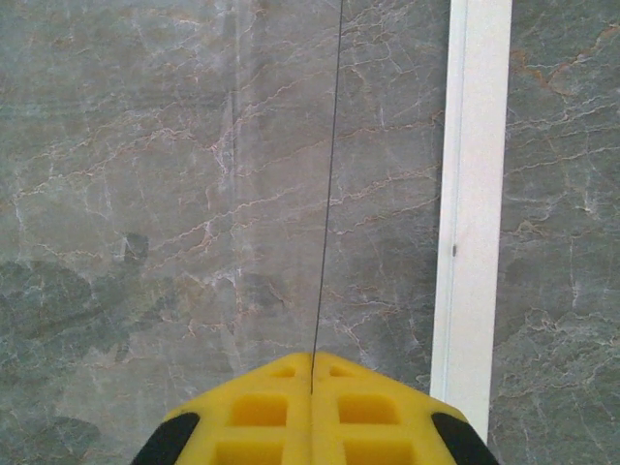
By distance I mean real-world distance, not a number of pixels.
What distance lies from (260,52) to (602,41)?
0.167 metres

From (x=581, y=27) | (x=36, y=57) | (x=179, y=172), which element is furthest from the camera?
(x=36, y=57)

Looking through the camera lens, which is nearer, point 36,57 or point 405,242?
point 405,242

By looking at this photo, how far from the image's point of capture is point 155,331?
8.82 inches

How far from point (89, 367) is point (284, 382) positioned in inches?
8.51

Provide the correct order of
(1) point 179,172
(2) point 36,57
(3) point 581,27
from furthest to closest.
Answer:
(2) point 36,57
(1) point 179,172
(3) point 581,27

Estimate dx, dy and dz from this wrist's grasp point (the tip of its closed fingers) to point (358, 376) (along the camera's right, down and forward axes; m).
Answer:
(0.009, -0.005, -0.016)

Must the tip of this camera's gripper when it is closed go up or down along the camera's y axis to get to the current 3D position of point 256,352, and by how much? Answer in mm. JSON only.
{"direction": "down", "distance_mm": 33}

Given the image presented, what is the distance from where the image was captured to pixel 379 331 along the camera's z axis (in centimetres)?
19.6

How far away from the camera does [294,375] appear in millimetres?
79

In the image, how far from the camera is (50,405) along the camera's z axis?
0.791 ft

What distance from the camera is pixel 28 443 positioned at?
245 millimetres

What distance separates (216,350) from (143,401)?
0.194 ft

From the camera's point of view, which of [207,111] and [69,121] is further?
[69,121]

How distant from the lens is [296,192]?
8.06 inches

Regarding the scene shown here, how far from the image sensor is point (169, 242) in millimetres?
222

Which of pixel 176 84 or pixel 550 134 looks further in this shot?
pixel 176 84

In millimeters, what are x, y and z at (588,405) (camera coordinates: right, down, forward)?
(128, 82, 175)

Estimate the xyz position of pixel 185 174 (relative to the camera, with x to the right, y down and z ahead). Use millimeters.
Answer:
(-74, -32, 219)

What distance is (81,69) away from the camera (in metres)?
0.234

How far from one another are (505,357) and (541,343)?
0.058ft

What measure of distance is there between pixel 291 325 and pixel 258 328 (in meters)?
0.019

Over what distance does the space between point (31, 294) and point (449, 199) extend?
26.3 cm

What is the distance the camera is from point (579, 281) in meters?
0.176

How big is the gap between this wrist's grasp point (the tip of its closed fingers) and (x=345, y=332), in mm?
109

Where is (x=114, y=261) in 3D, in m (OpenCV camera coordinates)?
(-0.122, 0.019, 0.230)

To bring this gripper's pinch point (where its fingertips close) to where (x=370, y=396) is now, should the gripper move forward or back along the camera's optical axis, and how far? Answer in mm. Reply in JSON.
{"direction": "back", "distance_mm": 23}
